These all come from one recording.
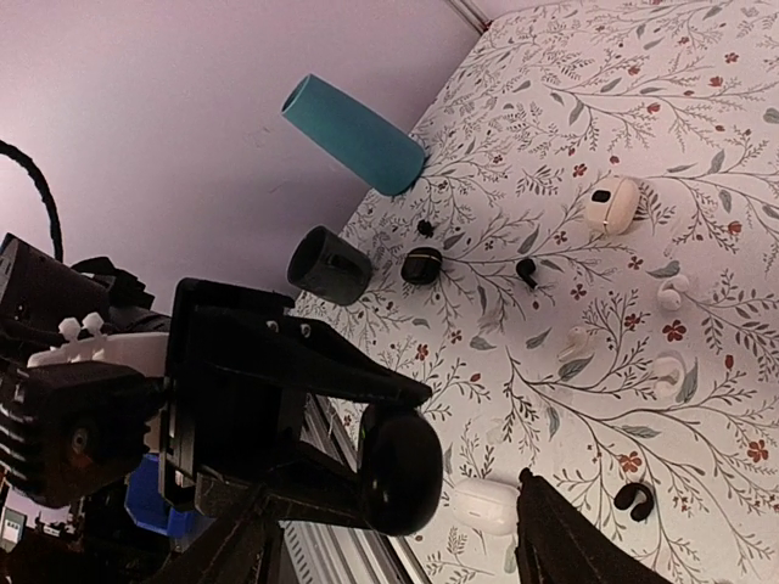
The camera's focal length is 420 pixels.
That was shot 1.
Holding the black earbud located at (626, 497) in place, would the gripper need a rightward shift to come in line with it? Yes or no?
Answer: Yes
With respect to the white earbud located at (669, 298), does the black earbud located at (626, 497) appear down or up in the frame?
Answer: Down
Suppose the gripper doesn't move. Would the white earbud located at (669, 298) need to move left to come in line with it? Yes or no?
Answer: Yes
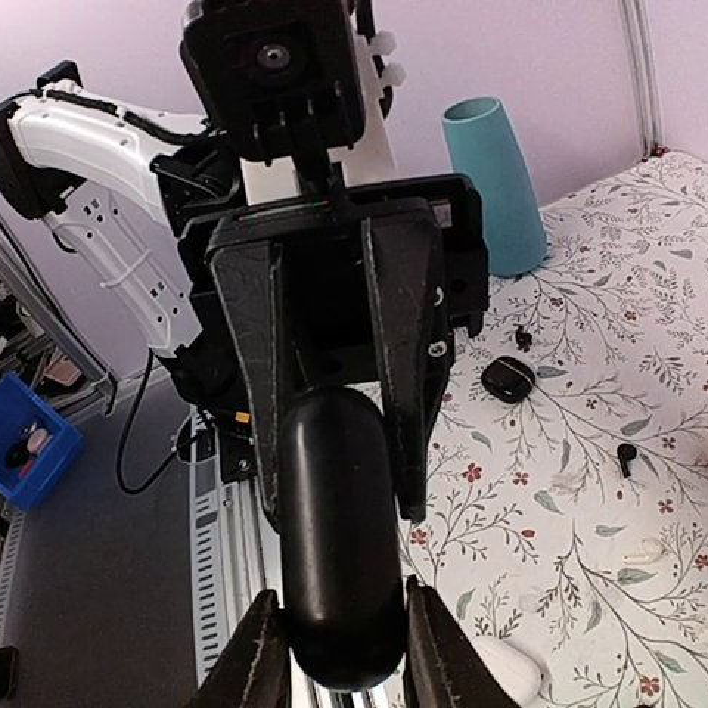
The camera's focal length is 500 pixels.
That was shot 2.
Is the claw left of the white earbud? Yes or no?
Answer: Yes
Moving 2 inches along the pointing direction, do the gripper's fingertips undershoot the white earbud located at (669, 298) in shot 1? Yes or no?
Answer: Yes
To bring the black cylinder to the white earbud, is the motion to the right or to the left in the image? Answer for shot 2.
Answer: Right
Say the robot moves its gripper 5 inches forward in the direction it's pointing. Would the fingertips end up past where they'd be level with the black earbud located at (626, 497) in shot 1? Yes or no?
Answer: Yes
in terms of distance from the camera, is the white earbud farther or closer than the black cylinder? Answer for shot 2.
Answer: Farther
